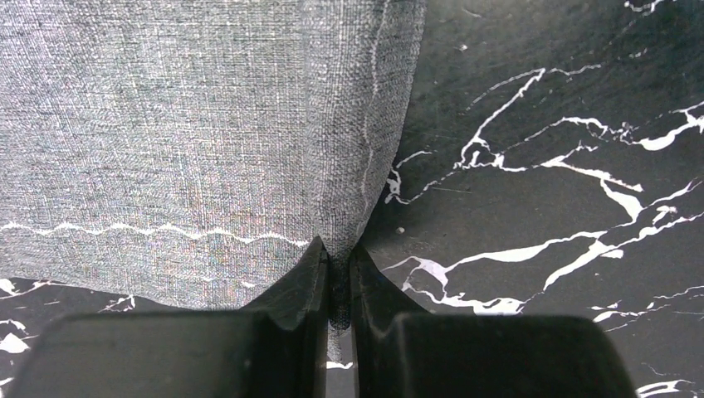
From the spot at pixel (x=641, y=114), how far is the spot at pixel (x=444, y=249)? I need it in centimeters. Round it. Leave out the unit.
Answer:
8
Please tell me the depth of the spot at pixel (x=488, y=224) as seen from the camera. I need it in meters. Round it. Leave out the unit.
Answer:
0.14
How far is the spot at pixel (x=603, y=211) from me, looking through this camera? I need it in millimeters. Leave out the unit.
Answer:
132
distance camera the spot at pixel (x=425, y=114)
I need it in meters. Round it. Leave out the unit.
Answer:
0.12
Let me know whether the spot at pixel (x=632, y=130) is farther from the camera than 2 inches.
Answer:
Yep
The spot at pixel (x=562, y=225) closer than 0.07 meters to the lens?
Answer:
Nope
